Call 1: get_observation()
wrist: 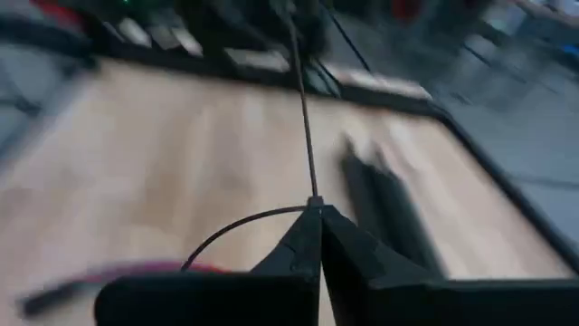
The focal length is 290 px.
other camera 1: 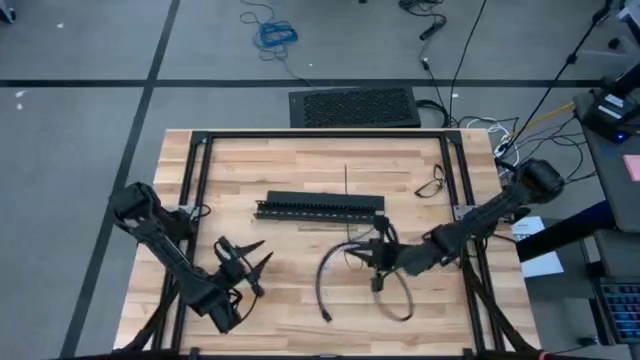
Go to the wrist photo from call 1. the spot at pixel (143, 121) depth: 0.416 m
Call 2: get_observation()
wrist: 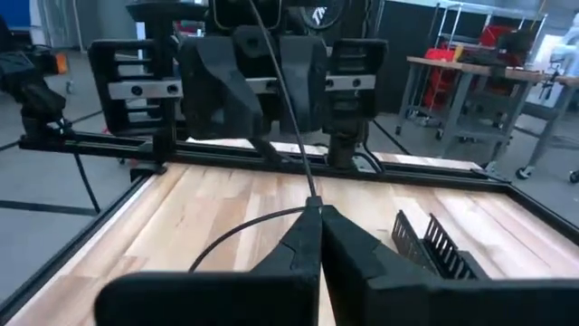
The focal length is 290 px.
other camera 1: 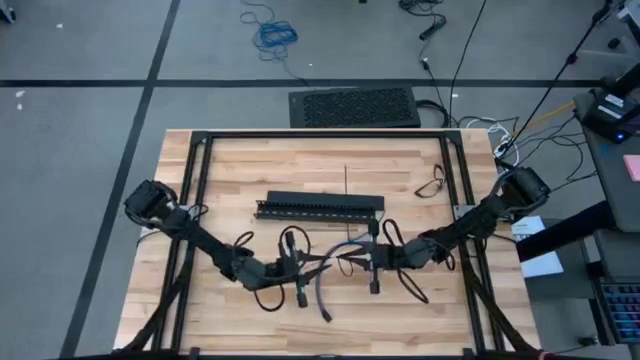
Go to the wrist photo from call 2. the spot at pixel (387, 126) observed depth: 3.459 m
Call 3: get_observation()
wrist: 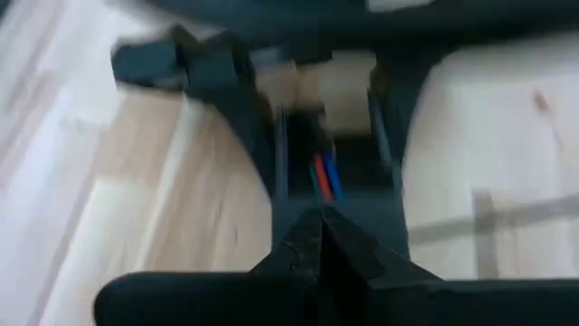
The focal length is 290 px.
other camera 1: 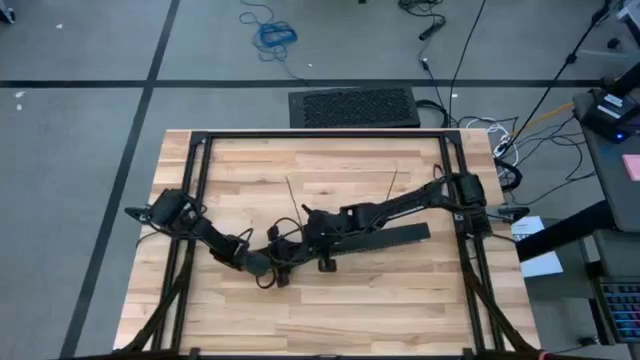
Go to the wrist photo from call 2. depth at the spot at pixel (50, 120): 0.558 m
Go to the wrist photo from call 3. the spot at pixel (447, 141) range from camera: 0.143 m
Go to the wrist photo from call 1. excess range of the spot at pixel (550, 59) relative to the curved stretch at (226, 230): 2.616 m
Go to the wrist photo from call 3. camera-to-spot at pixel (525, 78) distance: 0.148 m
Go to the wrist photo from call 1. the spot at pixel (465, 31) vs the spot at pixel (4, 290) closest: the spot at pixel (4, 290)
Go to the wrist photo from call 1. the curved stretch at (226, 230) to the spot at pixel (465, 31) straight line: 3.494 m
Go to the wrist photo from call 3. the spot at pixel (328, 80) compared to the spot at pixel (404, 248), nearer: the spot at pixel (404, 248)
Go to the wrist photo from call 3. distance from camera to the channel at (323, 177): 0.118 m
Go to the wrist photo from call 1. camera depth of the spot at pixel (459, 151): 0.603 m
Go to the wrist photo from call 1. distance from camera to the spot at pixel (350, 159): 0.477 m
